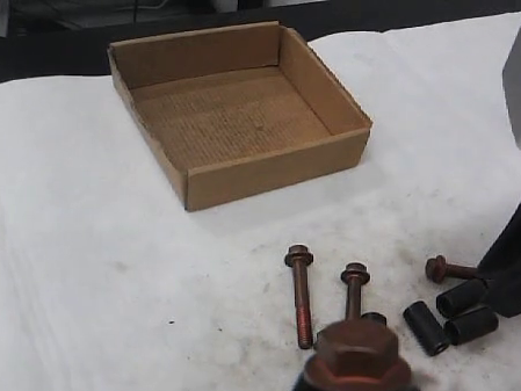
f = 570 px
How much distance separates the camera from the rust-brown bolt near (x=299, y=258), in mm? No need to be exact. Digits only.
389
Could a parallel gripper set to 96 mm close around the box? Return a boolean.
false
